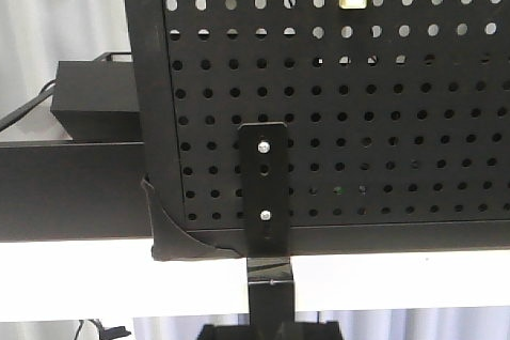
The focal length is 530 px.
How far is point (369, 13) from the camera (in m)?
0.29
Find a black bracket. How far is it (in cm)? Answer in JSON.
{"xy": [264, 141], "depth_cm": 32.0}
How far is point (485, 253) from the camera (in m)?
0.36
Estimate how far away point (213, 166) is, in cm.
33.0
